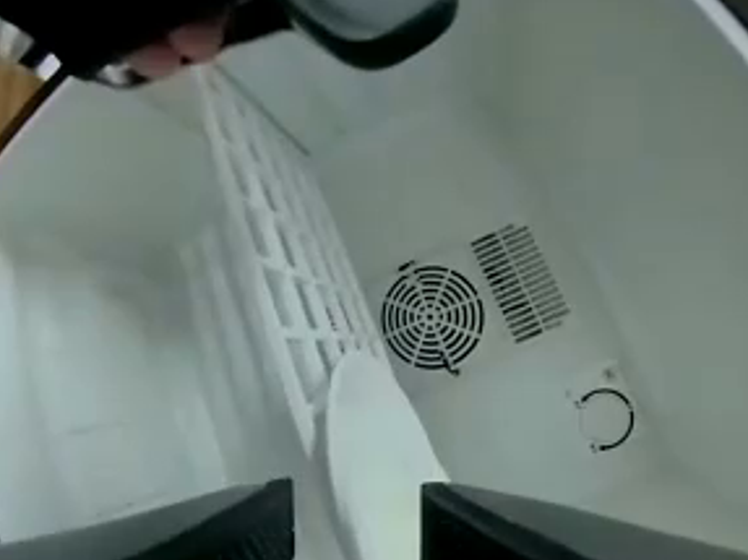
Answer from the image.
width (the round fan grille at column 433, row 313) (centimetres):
8
